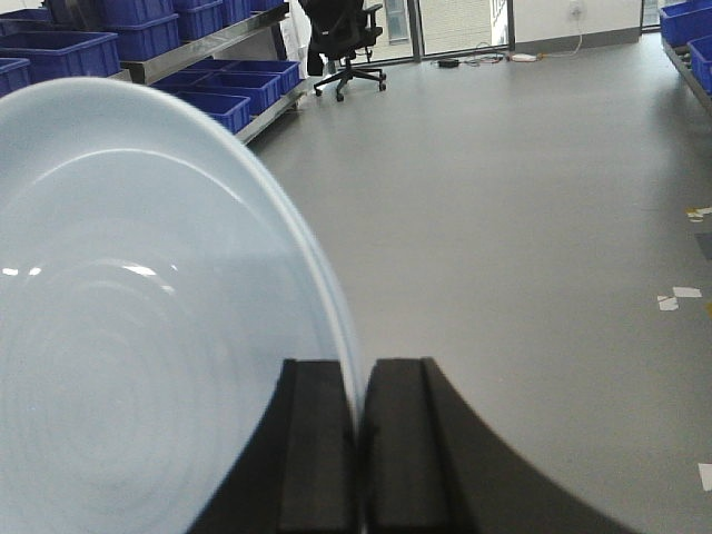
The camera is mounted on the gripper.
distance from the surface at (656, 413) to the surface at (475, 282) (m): 0.70
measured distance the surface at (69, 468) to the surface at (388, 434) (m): 0.12
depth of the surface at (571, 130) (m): 2.89
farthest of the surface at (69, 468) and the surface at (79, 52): surface at (79, 52)
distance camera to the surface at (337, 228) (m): 2.40
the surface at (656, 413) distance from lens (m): 1.26
